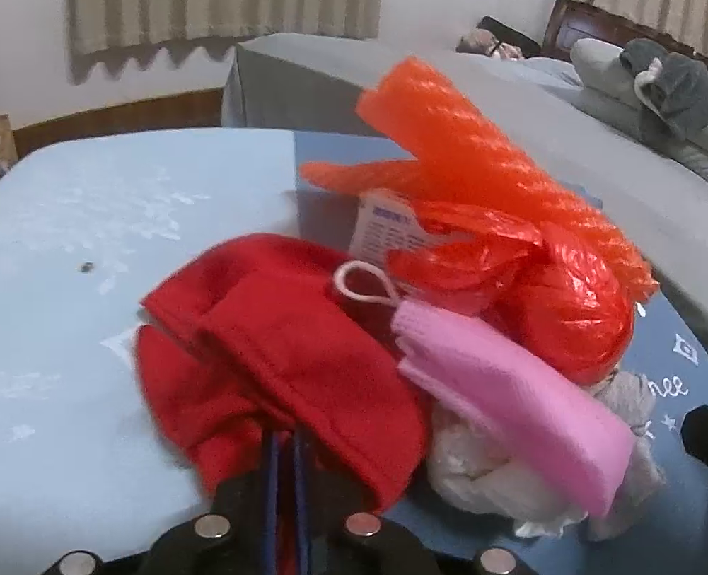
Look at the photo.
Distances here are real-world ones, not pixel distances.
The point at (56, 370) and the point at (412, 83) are 18.1 centimetres apart.
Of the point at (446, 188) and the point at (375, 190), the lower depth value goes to the point at (446, 188).
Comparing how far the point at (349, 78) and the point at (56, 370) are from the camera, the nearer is the point at (56, 370).
